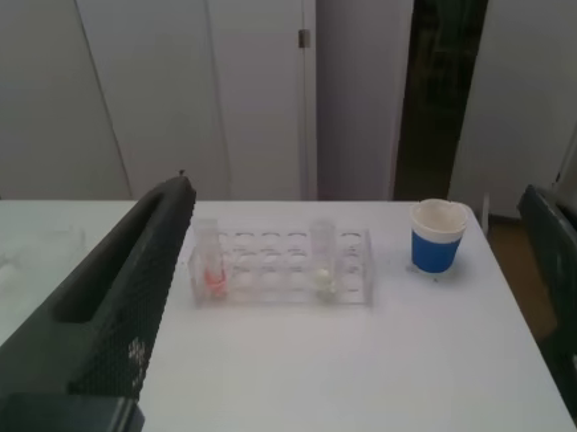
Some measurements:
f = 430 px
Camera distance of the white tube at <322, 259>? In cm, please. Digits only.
56.4
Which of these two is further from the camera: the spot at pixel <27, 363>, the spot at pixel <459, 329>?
spot at pixel <459, 329>
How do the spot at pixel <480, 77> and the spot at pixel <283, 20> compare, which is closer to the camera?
spot at pixel <283, 20>
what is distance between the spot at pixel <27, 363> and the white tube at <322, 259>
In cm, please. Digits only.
50.2
